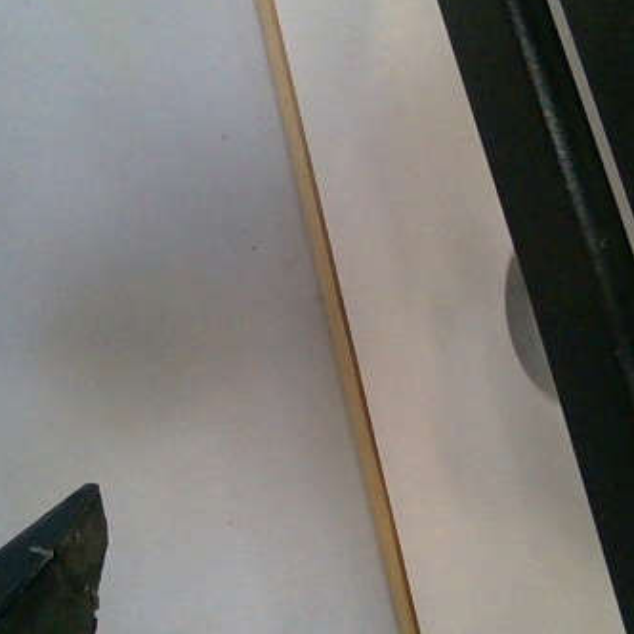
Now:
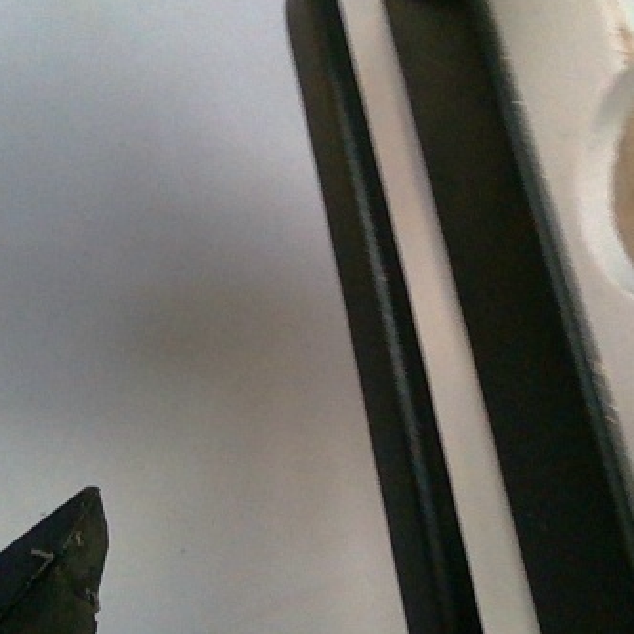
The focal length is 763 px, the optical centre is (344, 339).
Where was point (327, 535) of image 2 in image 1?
[186, 564]
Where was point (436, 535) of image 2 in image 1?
moved
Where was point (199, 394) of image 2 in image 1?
[7, 395]
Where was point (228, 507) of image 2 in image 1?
hidden
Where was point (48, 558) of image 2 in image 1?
on the gripper
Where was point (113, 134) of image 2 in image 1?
out of view
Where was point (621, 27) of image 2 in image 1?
out of view
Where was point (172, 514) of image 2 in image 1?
out of view
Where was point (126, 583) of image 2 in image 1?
out of view
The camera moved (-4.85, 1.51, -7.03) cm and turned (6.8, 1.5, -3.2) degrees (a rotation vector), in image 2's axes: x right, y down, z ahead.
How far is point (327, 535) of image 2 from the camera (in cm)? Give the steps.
Match in image 1: (186, 564)
Lens distortion: small
Corrected for the turn = (186, 564) rotated by (-6.8, -1.5, 3.2) degrees = (142, 658)
Parallax in x = 142 - 327 = -185 px
Pixels from centre = 142 - 344 = -202 px
Depth = (focal length * move right - pixels from centre * move ahead) / parallax = (763 * (-4.85) - (-202) * (-7.03)) / (-185) = (-3700.55 - 1420.06) / (-185) = -5120.61 / (-185) = 27.7 cm
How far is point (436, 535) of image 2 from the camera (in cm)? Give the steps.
Match in image 1: it moved, so can't triangulate
Estimated depth ≈ 11.0 cm
